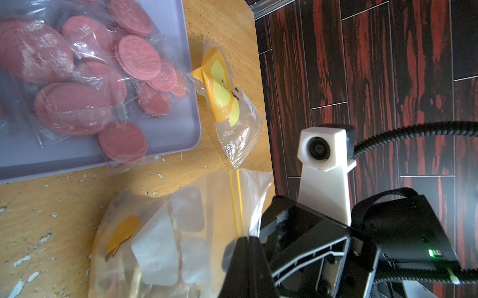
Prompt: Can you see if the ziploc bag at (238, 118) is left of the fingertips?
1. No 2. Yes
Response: 2

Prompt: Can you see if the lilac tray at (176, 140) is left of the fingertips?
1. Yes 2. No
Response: 1

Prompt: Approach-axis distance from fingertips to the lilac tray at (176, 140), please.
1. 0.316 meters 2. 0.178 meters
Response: 2

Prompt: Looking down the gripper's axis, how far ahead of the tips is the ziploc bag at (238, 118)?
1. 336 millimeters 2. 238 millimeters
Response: 2

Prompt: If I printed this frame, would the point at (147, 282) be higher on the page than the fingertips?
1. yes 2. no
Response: 2

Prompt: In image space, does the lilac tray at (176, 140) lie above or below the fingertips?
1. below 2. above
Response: 2

